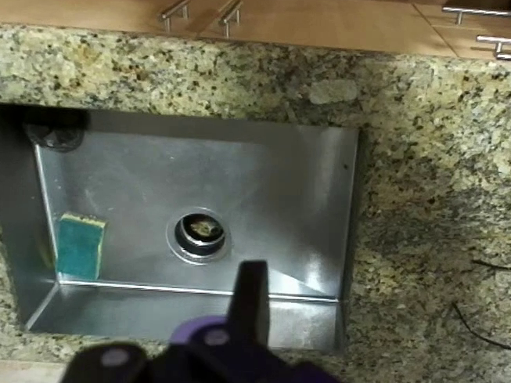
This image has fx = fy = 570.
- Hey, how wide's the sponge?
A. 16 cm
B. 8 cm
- B.
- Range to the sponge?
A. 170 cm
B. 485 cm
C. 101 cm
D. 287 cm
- C.
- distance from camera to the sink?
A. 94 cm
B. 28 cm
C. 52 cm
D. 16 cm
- A.
